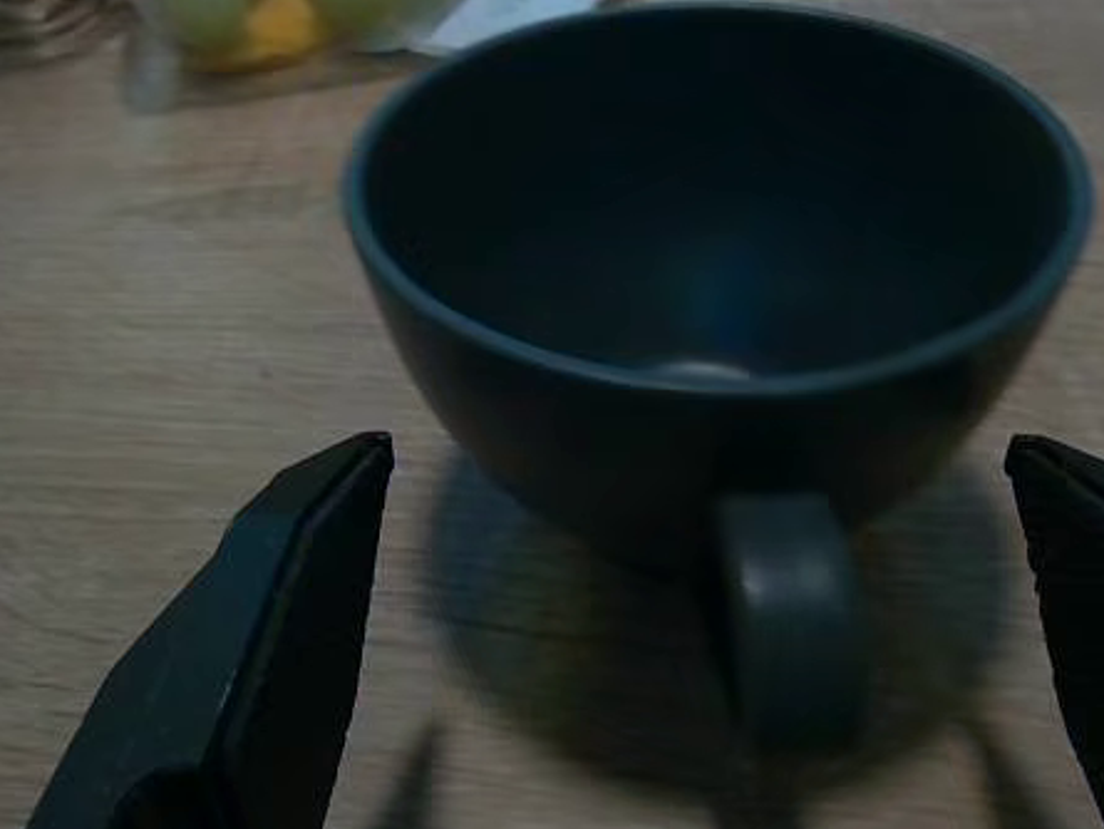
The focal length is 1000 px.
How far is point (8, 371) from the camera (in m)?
0.213
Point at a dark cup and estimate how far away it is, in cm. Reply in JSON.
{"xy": [715, 239], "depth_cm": 18.3}
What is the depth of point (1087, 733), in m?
0.087
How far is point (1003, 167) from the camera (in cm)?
14.5
